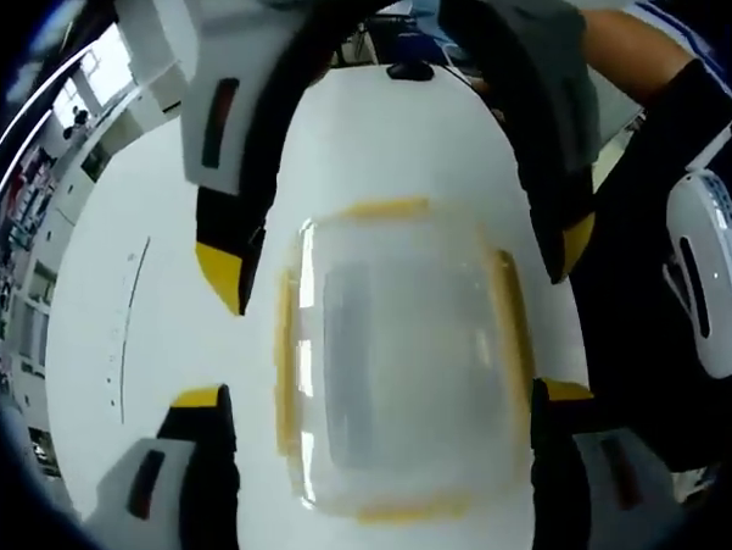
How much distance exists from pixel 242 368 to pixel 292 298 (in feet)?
0.280

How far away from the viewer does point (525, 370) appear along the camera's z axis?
186 millimetres

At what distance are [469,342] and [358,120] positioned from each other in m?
0.340

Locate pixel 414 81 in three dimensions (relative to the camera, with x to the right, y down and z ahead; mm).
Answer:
(90, -381, 395)

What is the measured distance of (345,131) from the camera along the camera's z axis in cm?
33.2

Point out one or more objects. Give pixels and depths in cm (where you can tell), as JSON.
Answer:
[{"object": "white table", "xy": [118, 281]}, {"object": "storage box", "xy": [404, 367], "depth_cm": 20.2}]

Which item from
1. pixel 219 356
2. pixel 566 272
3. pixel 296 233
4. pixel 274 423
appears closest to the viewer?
pixel 566 272

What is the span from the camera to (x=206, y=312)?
0.238 meters

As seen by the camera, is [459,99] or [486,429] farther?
[459,99]

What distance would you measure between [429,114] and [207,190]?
37.9cm

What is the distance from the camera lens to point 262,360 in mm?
214

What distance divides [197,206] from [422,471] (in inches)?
9.09

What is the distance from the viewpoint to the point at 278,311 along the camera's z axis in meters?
0.232

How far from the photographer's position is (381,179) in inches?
11.20

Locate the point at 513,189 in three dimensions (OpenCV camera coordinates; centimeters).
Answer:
(18.0, -10.4, 26.6)

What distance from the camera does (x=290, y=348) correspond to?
217 millimetres

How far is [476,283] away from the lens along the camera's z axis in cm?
22.5

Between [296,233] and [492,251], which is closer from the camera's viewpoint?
[492,251]
